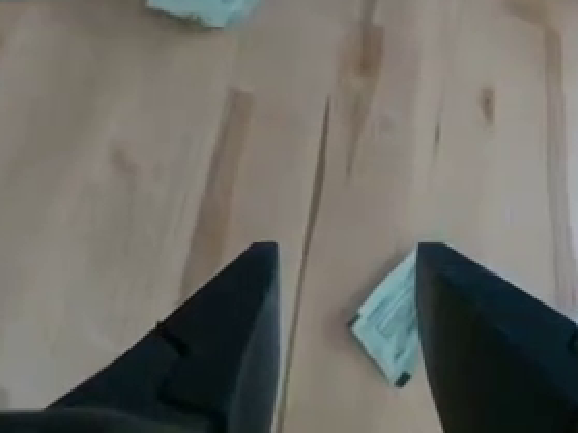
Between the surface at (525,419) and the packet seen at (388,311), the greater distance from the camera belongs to the packet seen at (388,311).
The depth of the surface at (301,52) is 11.9 inches.
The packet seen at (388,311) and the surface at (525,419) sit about 7.8 inches from each other.
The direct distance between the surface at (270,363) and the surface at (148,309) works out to 6.0 inches.
